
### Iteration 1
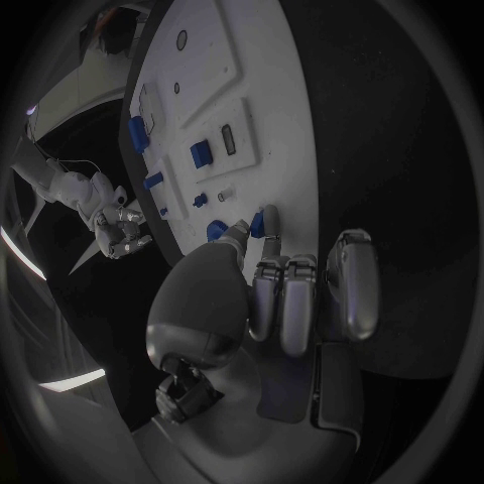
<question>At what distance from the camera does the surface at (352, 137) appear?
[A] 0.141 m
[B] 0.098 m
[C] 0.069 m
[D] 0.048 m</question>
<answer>[C] 0.069 m</answer>
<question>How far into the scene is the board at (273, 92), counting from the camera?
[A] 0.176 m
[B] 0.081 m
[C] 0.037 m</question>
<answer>[B] 0.081 m</answer>
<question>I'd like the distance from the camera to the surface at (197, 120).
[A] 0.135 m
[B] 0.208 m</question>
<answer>[A] 0.135 m</answer>
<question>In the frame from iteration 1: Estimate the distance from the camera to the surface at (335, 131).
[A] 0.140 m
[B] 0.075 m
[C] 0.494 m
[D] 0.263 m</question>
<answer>[B] 0.075 m</answer>
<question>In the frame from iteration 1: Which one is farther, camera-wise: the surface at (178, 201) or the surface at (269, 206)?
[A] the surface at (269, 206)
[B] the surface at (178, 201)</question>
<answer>[B] the surface at (178, 201)</answer>

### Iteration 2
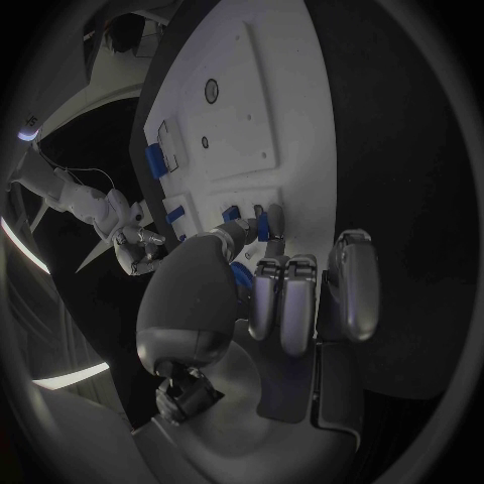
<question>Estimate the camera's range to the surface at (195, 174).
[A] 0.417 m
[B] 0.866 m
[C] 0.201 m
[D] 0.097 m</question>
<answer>[C] 0.201 m</answer>
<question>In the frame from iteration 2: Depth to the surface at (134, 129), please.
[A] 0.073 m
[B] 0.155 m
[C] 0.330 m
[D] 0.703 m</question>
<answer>[C] 0.330 m</answer>

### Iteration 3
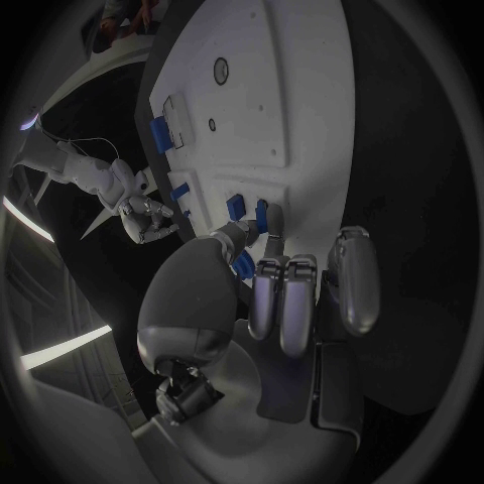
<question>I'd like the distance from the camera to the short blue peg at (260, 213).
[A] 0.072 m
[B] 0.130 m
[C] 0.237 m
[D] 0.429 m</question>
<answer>[B] 0.130 m</answer>
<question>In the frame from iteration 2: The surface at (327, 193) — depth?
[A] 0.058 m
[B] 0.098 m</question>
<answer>[B] 0.098 m</answer>
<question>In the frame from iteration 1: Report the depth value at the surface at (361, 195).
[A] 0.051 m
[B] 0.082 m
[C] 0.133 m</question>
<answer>[B] 0.082 m</answer>
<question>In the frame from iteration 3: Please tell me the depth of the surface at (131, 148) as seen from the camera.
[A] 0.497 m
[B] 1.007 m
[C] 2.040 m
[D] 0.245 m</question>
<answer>[B] 1.007 m</answer>
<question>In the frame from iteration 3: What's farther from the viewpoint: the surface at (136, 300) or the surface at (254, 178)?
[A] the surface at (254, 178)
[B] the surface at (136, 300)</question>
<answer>[B] the surface at (136, 300)</answer>
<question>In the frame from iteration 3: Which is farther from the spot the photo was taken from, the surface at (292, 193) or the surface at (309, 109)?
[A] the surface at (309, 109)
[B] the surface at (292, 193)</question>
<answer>[B] the surface at (292, 193)</answer>
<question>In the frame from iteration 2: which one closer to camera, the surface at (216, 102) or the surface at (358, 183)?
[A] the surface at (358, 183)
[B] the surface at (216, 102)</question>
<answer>[A] the surface at (358, 183)</answer>
